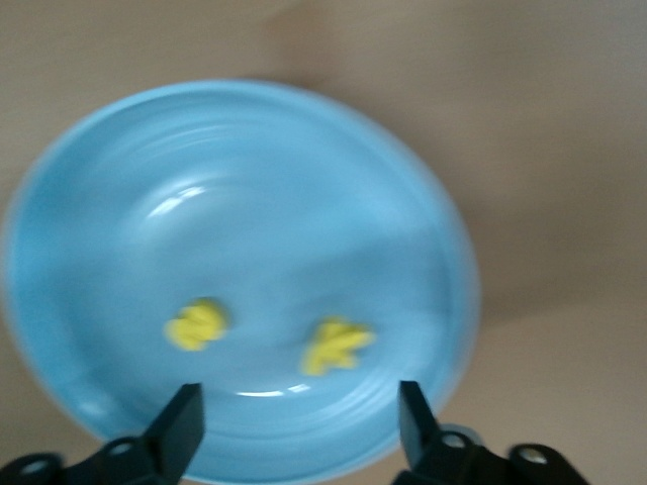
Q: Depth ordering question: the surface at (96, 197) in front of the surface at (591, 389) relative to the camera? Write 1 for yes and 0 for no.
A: 1
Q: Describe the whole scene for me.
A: A round, glossy blue dish sits on a plain tan surface, with two small yellow pieces inside it. Two black gripper jaws reach in from the bottom of the picture. The image is somewhat blurry.
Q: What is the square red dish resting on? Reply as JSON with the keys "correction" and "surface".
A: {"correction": "The dish is round and blue, not square and red.", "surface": "a plain beige or tan surface"}
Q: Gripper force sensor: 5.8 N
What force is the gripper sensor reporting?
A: The gripper force sensor reports 5.8 N.
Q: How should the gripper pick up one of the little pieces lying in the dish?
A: Close the jaws gently around one piece at a time, without pressing down hard on the dish.
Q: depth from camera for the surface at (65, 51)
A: 15.5 cm
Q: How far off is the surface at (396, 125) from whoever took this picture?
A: 16.4 cm
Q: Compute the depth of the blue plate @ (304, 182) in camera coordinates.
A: 16.5 cm
